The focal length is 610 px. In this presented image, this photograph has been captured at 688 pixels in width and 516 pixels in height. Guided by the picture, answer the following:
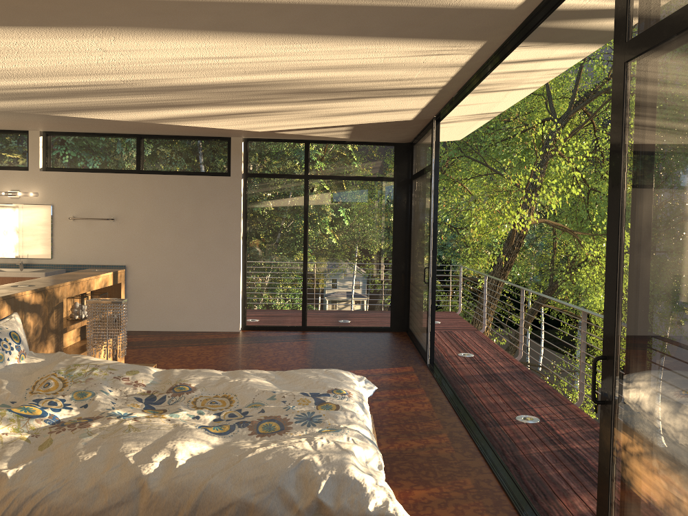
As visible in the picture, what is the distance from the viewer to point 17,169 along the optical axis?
784 centimetres

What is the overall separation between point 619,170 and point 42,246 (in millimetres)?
7471

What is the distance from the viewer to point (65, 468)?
2.13 meters

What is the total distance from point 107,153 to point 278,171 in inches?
84.3

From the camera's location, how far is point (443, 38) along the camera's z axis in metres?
3.19

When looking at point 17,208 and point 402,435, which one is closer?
point 402,435

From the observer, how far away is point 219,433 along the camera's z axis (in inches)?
97.8

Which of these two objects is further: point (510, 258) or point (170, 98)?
point (510, 258)

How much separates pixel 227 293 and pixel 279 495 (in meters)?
5.99

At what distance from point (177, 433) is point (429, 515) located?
136cm

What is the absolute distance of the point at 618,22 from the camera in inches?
78.0

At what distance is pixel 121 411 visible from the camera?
8.85 feet

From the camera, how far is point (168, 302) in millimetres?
7888

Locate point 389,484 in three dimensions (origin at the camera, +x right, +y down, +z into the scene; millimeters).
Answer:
(249, 1245, 3366)

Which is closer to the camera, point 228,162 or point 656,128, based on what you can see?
point 656,128

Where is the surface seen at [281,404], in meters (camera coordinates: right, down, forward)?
(-0.29, 0.68, 2.84)

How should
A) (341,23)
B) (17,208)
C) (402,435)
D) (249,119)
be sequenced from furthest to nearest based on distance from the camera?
(17,208) > (249,119) > (402,435) > (341,23)

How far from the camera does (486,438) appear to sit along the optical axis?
158 inches

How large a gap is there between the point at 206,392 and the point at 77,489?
1007mm

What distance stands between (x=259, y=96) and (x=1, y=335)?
81.0 inches

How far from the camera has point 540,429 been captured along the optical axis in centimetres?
422

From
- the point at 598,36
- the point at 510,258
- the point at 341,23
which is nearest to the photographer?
the point at 341,23

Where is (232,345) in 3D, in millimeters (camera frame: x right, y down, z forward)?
(-1275, 994, 7084)
